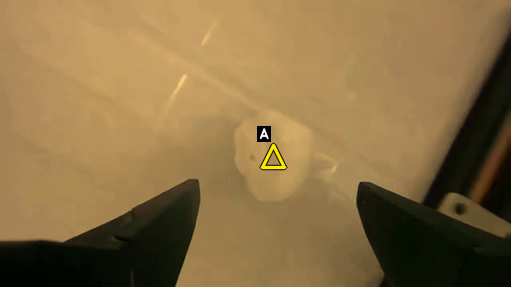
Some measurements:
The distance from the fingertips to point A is 9 cm.
